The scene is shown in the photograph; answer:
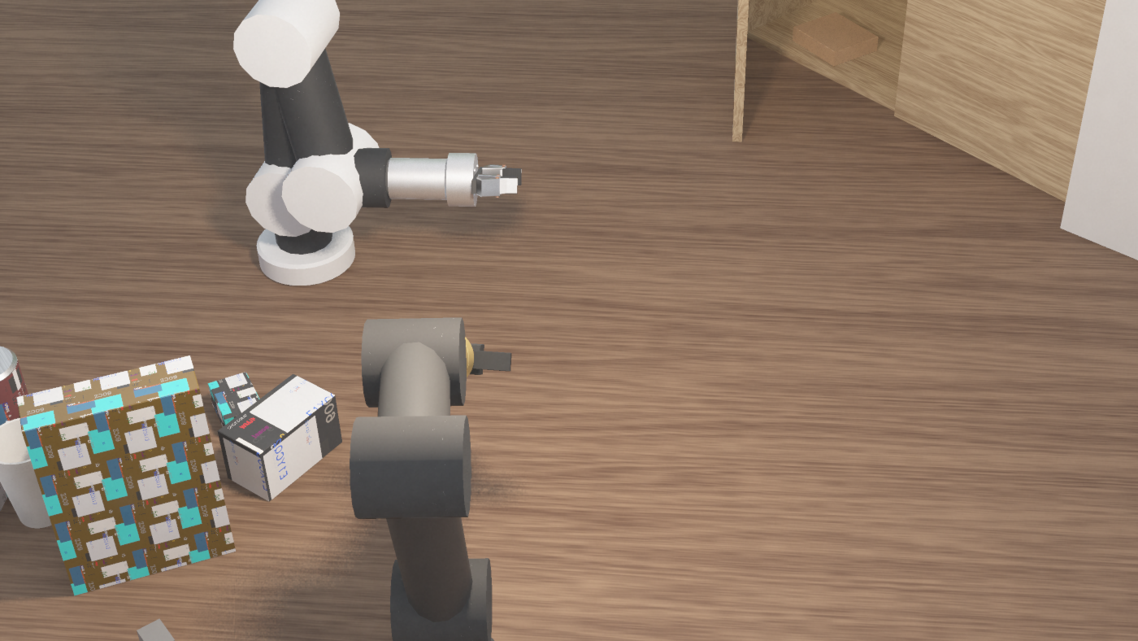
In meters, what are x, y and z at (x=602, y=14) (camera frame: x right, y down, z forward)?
(0.057, -0.515, 2.656)

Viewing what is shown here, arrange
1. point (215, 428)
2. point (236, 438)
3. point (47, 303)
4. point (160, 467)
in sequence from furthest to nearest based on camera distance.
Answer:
point (47, 303)
point (215, 428)
point (236, 438)
point (160, 467)

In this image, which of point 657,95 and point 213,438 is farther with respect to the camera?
point 657,95

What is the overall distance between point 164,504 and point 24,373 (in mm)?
427

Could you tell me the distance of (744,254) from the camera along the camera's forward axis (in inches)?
82.92

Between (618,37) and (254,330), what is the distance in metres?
0.894

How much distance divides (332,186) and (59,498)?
534mm

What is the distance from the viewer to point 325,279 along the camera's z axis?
6.804ft

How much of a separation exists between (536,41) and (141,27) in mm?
673

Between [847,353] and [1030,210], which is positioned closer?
[847,353]

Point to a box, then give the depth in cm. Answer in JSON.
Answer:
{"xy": [128, 473], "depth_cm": 158.8}

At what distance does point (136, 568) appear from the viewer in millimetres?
1665

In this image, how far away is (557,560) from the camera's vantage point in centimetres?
167.9

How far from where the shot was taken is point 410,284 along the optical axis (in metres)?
2.073

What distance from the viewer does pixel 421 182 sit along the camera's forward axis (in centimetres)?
195.1

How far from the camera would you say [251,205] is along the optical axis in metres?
2.017

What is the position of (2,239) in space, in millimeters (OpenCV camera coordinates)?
(-783, -112, 2178)

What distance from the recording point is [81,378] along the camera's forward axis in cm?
193.8
